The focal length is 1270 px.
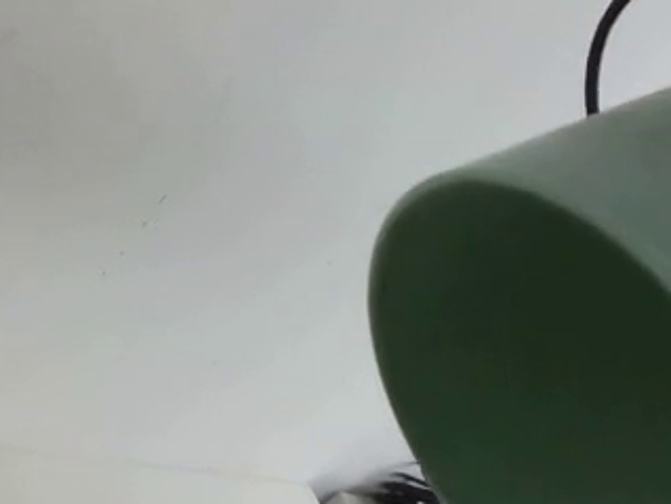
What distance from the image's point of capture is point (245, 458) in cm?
93.2

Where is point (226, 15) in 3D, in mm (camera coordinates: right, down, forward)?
(-45, -96, 527)

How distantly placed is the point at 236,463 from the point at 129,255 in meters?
0.337

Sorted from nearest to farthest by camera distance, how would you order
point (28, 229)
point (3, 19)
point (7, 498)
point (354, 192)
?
1. point (3, 19)
2. point (28, 229)
3. point (354, 192)
4. point (7, 498)

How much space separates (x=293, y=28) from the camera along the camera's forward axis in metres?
0.556

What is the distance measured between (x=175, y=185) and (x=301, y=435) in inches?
14.41

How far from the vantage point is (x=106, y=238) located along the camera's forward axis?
0.623 metres

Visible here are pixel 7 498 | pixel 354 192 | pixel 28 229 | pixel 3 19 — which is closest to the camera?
pixel 3 19

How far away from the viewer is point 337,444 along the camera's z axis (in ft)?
3.214

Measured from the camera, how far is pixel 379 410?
3.117 feet

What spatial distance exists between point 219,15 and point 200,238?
0.534 feet

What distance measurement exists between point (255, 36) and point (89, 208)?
119 mm

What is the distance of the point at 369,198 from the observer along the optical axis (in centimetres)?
69.6

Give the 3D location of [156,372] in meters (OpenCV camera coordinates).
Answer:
(-0.108, 0.073, 0.759)

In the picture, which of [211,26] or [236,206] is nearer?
[211,26]

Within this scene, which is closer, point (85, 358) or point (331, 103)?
point (331, 103)

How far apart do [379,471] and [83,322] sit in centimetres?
48.5

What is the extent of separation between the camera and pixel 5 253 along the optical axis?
60.0 centimetres

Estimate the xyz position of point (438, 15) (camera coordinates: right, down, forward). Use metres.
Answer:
(0.047, -0.108, 0.591)

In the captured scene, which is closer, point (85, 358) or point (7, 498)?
point (85, 358)

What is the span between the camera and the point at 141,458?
0.844 meters

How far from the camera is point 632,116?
20.2cm

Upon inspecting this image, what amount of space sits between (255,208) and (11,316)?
136mm
